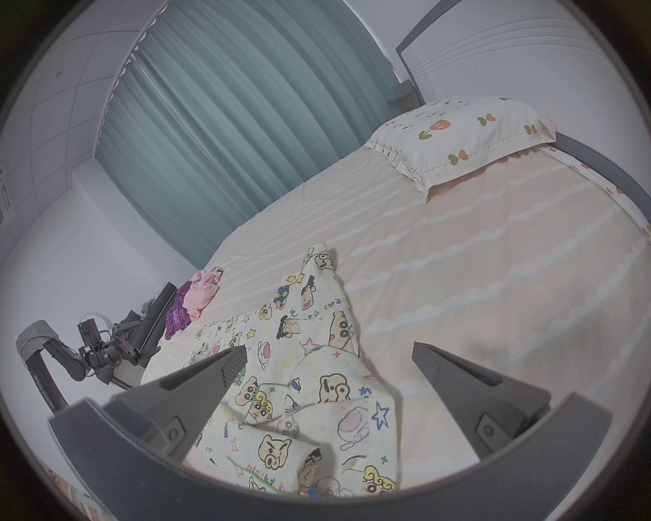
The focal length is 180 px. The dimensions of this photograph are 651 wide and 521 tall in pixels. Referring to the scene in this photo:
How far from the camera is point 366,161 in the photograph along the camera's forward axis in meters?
0.678

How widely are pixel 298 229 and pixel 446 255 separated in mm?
466

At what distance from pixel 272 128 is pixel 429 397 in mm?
1664

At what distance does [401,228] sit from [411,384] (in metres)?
0.241

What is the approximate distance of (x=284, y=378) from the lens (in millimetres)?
218

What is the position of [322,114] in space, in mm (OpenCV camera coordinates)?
(-18, -1106, 1091)

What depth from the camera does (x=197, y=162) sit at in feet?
4.368

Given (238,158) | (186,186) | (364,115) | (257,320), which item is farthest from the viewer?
(186,186)

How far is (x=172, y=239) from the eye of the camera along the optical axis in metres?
1.999

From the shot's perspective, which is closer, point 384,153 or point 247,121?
point 384,153

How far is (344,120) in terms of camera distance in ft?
3.661

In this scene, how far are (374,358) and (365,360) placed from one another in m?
0.011

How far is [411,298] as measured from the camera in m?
0.202

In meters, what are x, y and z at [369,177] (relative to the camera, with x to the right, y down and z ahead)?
(0.144, -0.274, 0.537)

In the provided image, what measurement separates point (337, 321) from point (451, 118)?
473mm

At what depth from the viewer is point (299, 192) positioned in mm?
999

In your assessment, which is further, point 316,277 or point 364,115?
point 364,115

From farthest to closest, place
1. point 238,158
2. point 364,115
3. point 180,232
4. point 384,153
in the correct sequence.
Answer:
point 180,232 > point 238,158 > point 364,115 > point 384,153

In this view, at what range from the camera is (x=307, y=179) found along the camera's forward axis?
4.726 feet

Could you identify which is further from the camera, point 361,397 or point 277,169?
point 277,169

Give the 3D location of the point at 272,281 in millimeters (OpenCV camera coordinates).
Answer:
(-136, 53, 438)

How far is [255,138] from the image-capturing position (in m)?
1.224
